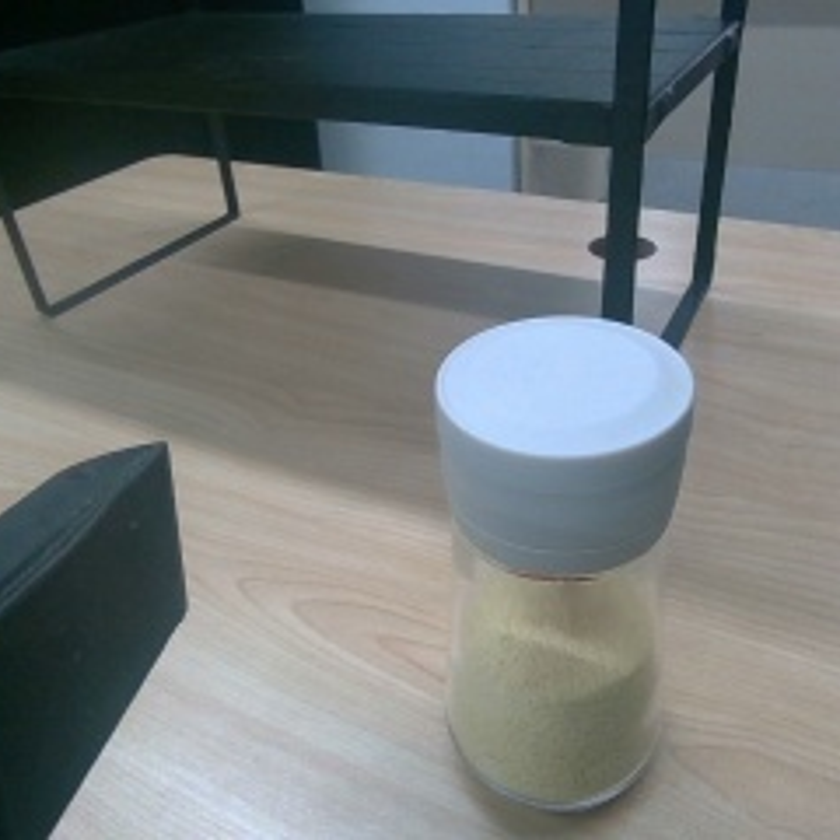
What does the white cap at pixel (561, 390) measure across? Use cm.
7.0
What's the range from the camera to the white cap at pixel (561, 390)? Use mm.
230
